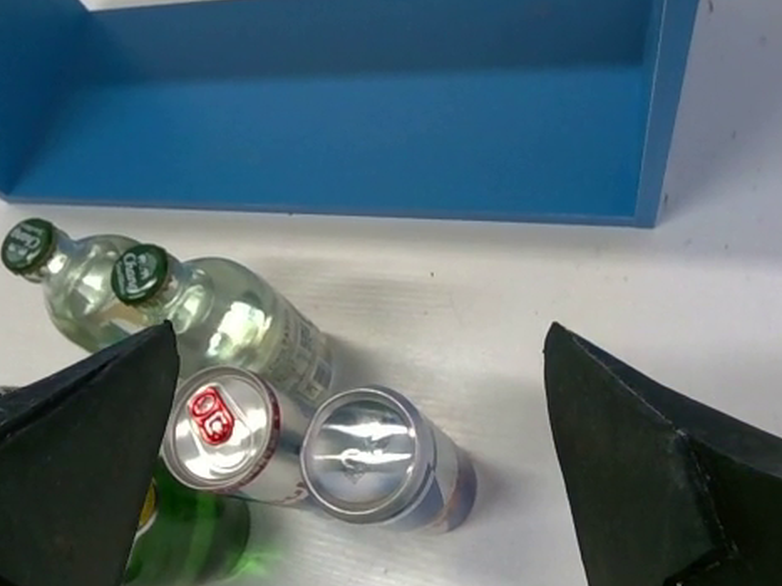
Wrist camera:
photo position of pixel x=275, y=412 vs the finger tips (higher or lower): Lower.
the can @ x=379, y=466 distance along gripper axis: 16 mm.
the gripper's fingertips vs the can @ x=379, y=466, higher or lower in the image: Higher.
